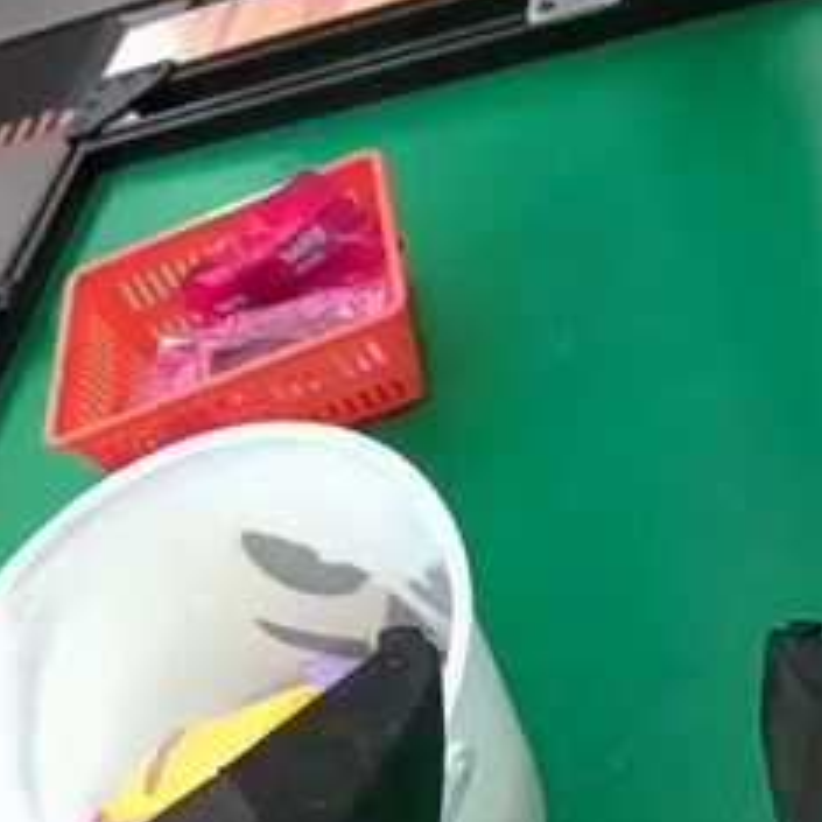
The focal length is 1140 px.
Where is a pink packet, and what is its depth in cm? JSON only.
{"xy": [302, 246], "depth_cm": 48.4}
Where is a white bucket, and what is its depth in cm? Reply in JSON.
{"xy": [264, 540], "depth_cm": 33.3}
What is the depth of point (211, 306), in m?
0.512
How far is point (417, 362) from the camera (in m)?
0.480
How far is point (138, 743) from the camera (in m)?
0.340
